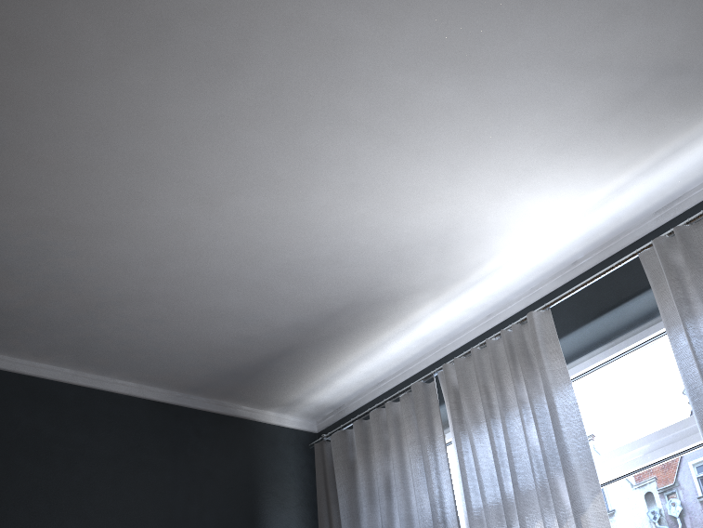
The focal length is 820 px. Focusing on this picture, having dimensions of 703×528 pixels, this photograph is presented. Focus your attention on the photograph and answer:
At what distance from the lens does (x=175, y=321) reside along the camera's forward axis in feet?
11.8

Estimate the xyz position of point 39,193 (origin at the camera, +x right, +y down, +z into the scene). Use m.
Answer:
(-1.04, -0.24, 2.81)

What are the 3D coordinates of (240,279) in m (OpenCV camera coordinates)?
(-0.45, 0.06, 3.36)

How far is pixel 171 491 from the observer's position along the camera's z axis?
3909 mm

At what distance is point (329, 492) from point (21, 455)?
1.43m

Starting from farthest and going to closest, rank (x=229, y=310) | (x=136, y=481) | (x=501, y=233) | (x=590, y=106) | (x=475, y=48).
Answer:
(x=136, y=481), (x=229, y=310), (x=501, y=233), (x=590, y=106), (x=475, y=48)

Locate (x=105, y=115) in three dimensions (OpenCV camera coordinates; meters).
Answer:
(-0.75, -0.45, 2.54)

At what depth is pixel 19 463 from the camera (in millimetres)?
3533

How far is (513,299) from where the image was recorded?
12.2 feet

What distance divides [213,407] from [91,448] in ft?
2.25

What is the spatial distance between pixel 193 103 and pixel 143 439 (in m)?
2.00

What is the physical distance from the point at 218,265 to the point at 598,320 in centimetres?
156

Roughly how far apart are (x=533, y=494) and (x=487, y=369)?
0.58m

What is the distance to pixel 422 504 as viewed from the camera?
3.60 metres

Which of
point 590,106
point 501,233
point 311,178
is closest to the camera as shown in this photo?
point 590,106

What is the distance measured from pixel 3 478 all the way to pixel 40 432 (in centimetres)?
25

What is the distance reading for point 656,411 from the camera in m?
3.26

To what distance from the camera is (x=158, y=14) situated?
2.24m

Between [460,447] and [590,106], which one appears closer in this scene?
[590,106]

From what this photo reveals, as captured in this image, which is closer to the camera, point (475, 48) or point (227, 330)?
point (475, 48)

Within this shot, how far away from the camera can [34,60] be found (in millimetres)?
2340

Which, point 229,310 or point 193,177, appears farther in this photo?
point 229,310

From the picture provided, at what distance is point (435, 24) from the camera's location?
2351mm
